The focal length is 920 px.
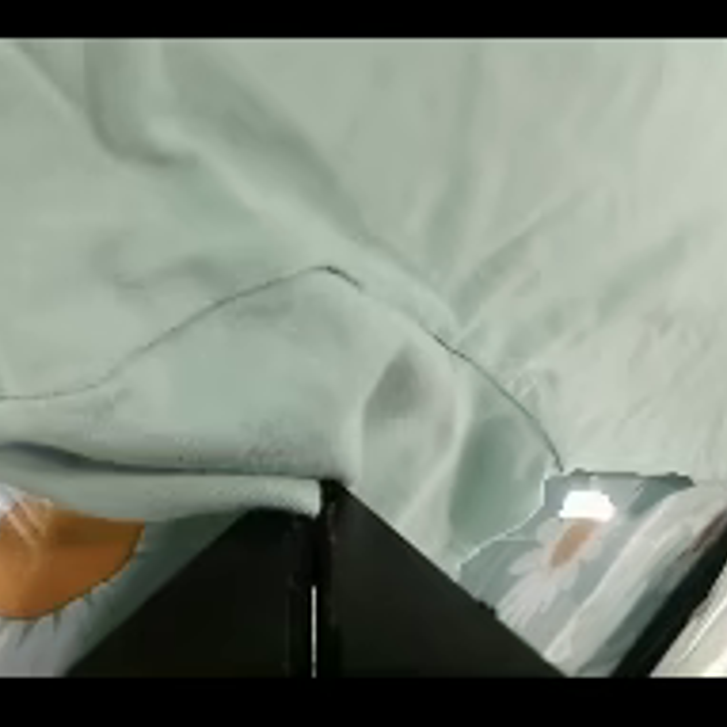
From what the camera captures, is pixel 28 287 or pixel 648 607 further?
pixel 648 607

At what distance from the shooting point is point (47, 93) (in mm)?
128

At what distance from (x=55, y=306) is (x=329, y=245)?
0.204ft

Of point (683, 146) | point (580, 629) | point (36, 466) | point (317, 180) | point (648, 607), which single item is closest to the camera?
point (36, 466)

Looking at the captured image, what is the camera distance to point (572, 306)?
0.967 feet

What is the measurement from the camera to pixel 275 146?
6.55 inches

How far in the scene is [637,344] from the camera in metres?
0.355

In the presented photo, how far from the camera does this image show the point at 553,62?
0.212 m

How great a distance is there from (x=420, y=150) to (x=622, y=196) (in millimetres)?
102

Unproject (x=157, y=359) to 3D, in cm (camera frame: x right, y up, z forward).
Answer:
(-3.8, 0.1, 16.7)

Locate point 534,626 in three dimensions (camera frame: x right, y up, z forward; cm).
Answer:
(9.0, -13.9, 48.5)

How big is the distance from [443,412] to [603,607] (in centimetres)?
37.5

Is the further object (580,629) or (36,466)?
(580,629)

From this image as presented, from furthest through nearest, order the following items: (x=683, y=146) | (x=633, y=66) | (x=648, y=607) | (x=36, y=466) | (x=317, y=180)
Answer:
(x=648, y=607), (x=683, y=146), (x=633, y=66), (x=317, y=180), (x=36, y=466)

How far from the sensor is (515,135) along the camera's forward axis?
0.218 m

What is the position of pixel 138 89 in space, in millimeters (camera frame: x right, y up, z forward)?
(-34, 42, 138)

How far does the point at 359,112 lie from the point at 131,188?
0.051 meters

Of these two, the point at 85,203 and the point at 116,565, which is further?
the point at 116,565

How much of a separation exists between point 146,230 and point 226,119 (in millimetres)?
23

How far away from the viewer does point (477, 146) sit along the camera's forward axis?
0.690ft

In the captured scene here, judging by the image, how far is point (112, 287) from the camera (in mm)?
156

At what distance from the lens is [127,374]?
0.533 feet
